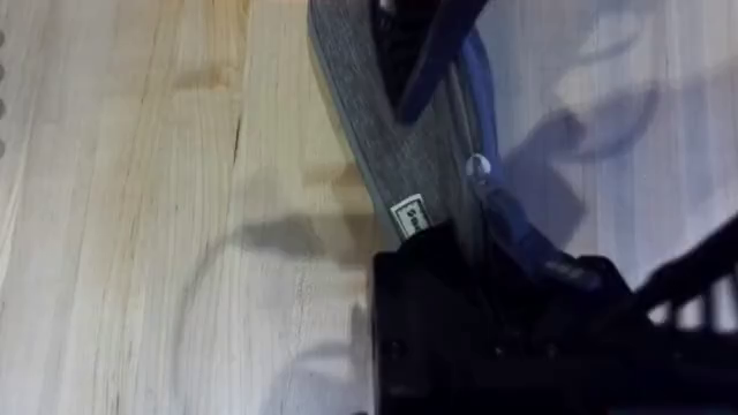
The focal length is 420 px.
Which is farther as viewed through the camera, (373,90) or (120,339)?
(120,339)

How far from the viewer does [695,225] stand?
256 millimetres

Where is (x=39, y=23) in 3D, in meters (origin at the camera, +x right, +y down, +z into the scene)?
(-0.226, -0.131, 0.292)

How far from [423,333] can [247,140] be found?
192 millimetres

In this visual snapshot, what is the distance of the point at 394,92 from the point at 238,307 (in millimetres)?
165

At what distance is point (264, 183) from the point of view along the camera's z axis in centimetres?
26.9

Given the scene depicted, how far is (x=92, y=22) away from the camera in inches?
11.43

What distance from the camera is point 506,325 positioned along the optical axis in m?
0.133

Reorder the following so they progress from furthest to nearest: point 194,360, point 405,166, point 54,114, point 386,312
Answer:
point 54,114 → point 194,360 → point 405,166 → point 386,312

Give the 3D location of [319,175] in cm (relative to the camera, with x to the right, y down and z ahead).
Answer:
(-2.9, -2.3, 26.8)

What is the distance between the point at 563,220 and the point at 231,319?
0.213 metres

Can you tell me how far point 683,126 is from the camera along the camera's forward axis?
0.872 ft

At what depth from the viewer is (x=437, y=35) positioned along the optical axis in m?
0.141

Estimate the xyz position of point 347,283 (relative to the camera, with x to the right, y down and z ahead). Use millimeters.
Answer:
(-11, 44, 257)

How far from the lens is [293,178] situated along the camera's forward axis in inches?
10.57

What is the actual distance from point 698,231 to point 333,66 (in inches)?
9.45

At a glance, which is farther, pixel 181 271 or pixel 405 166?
pixel 181 271

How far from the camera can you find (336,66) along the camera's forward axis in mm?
231

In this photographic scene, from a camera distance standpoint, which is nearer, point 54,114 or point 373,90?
point 373,90

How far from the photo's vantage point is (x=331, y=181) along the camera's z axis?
0.877 feet

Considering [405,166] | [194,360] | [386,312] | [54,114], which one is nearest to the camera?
[386,312]

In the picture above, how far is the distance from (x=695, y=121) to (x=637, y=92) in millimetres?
40

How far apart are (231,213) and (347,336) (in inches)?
4.15
